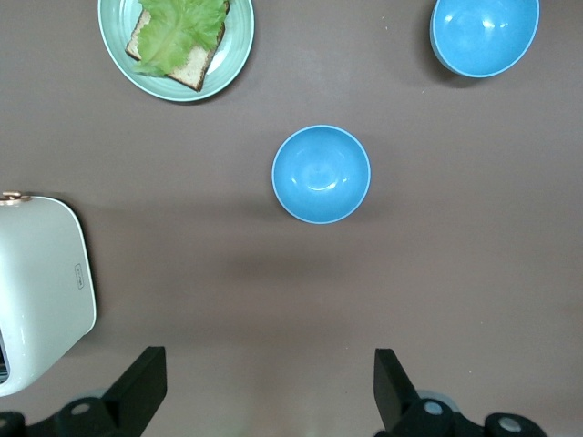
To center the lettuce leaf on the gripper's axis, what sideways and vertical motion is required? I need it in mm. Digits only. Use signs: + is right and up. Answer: (-135, +288)
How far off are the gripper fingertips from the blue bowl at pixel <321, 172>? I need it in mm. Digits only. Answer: 377
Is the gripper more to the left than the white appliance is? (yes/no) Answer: No.
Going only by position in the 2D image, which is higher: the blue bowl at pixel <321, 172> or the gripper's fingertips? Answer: The blue bowl at pixel <321, 172>.
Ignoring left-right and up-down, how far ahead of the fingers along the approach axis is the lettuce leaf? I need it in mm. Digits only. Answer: 308
